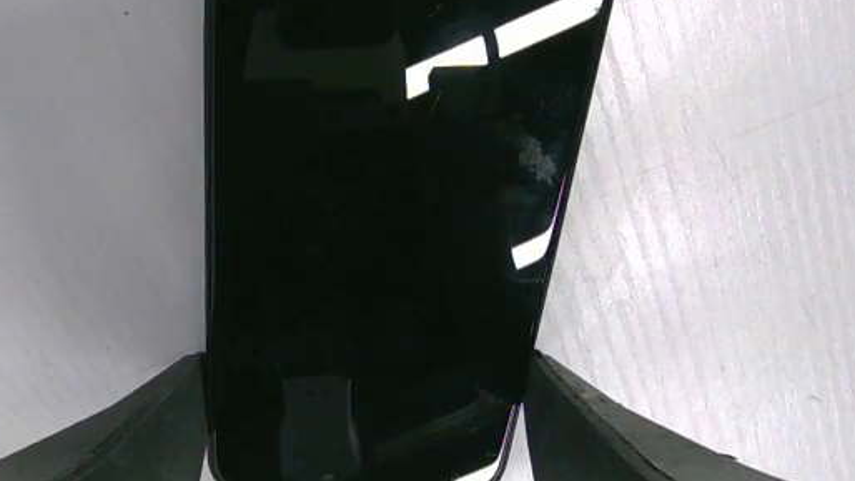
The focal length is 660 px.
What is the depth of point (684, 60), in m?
0.12
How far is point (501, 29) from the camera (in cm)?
11.5
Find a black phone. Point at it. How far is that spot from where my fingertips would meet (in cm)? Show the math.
Where the fingertips would meet: at (369, 368), depth ~ 14.9 cm
Black phone: at (408, 32), depth ~ 11.5 cm
Forward = object depth - fingertip depth = 11.5 - 14.9 = -3.4 cm
Right of the fingertips ~ 0.7 cm
Down from the fingertips ~ -6.3 cm
Distance = sqrt(forward**2 + right**2 + down**2) = sqrt((-3.4)**2 + 0.7**2 + (-6.3)**2) = 7.2 cm
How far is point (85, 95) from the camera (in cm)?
12.3
